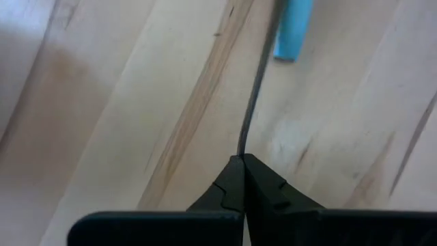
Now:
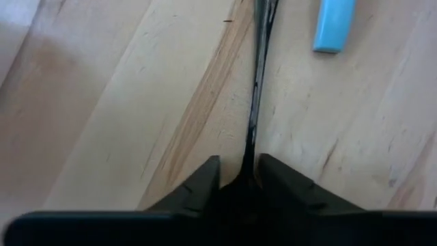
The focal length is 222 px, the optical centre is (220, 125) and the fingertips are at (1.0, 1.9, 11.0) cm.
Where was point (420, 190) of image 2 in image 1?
[379, 180]
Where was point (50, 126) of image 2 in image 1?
[66, 126]
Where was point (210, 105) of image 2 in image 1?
[202, 109]
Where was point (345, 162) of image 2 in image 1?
[317, 158]
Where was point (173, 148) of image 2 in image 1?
[171, 147]
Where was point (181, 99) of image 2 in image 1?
[177, 104]
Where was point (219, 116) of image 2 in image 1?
[210, 119]
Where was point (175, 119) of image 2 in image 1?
[173, 122]
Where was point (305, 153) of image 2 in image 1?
[283, 150]
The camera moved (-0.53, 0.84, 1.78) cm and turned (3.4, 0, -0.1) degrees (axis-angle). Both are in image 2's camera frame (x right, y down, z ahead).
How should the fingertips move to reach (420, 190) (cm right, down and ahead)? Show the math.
Match in image 1: (379, 180)
Lens distortion: small
Without the rotation = (379, 180) rotated by (-3.4, 0, 0.1) degrees = (382, 194)
Shift in x = 382 - 420 = -38 px
Pixels from centre = 382 - 220 = 162 px
Depth = (focal length · move right - pixels from centre · move ahead) / shift = (222 · (-0.53) - 162 · 1.78) / (-38) = (-117.66 - 288.36) / (-38) = -406.02 / (-38) = 10.7 cm
Right of the camera ≈ 9.8 cm
Down from the camera ≈ 3.2 cm
From the fingertips = (right, down, depth) - fingertips = (9.8, 3.2, 10.7) - (1.0, 1.9, 11.0) = (8.8, 1.3, -0.3) cm
Between the fingers? no
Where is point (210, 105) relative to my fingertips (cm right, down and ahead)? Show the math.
Match in image 1: (202, 109)
Lens distortion: small
Without the rotation = (202, 109) rotated by (-3.4, 0, 0.1) degrees = (202, 122)
Shift in y = 122 - 105 = 17 px
Pixels from centre = 122 - 125 = -3 px
Depth = (focal length · move down - pixels from centre · move ahead) / shift = (222 · 0.84 - (-3) · 1.78) / 17 = (186.48 - (-5.34)) / 17 = 191.82 / 17 = 11.3 cm
Right of the camera = (x - centre x) · depth / focal length = (210 - 220) · 11.3 / 222 = -0.5 cm
Down from the camera = (y - centre y) · depth / focal length = (105 - 125) · 11.3 / 222 = -1.0 cm
From the fingertips = (right, down, depth) - fingertips = (-0.5, -1.0, 11.3) - (1.0, 1.9, 11.0) = (-1.5, -2.9, 0.3) cm
Between the fingers? no
